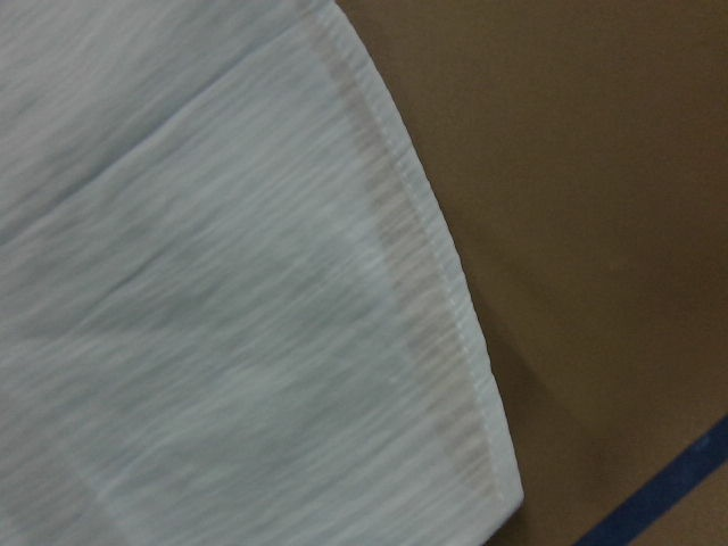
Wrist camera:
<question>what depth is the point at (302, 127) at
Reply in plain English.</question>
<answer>The estimated depth of the point at (302, 127) from the camera is 16.4 cm.</answer>
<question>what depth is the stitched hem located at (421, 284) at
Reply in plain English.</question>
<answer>The estimated depth of the stitched hem located at (421, 284) from the camera is 16.0 cm.</answer>
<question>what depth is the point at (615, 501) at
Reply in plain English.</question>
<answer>The estimated depth of the point at (615, 501) from the camera is 15.4 cm.</answer>
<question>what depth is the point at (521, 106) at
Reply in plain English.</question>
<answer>The estimated depth of the point at (521, 106) from the camera is 16.3 cm.</answer>
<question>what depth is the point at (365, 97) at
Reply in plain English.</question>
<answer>The estimated depth of the point at (365, 97) from the camera is 16.4 cm.</answer>
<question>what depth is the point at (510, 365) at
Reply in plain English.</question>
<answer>The estimated depth of the point at (510, 365) from the camera is 15.8 cm.</answer>
